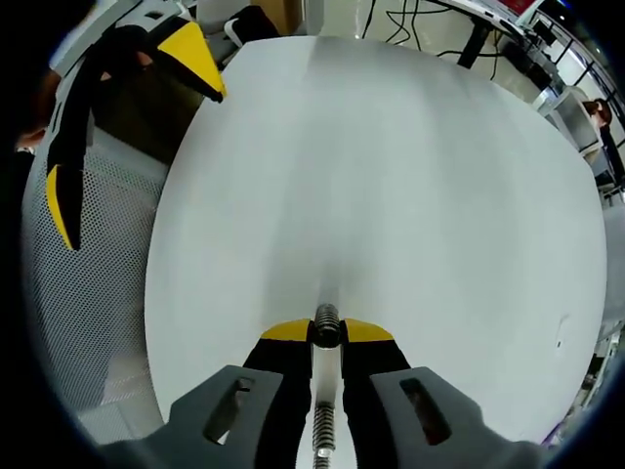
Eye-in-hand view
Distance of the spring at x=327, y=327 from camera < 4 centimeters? No.
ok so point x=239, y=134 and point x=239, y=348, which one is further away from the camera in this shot point x=239, y=134
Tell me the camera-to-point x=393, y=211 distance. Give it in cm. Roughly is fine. 16
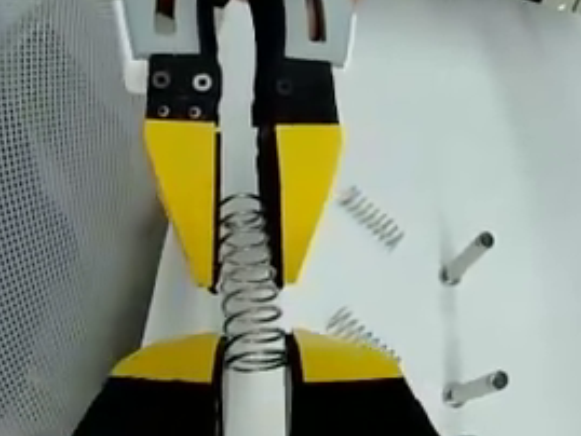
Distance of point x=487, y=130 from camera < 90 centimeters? Yes.
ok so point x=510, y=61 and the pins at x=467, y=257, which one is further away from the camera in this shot point x=510, y=61
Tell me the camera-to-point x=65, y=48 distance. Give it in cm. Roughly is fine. 23
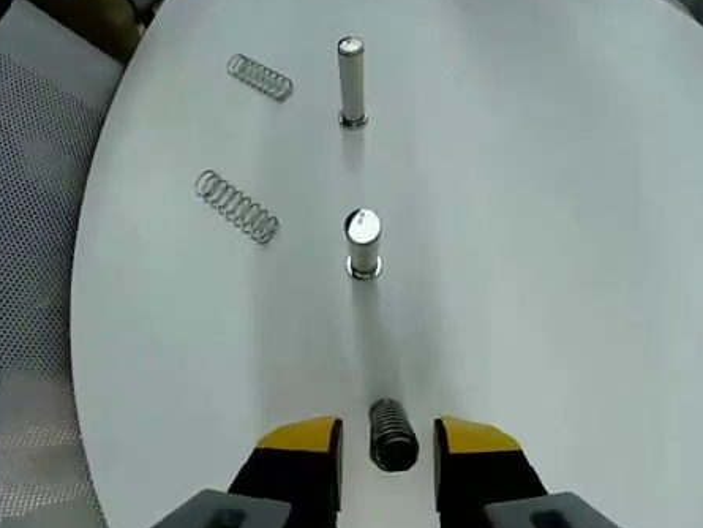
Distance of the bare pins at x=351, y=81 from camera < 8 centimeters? No.
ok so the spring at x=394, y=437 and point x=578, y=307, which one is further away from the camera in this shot point x=578, y=307
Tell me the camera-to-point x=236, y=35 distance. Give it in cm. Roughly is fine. 21
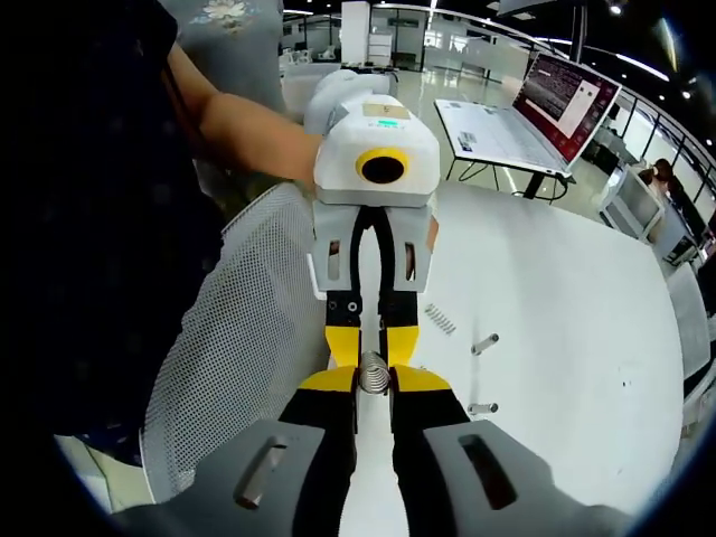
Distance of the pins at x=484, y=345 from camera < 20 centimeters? No.
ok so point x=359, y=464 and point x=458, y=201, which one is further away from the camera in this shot point x=458, y=201
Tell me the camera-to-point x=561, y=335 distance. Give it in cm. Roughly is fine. 29
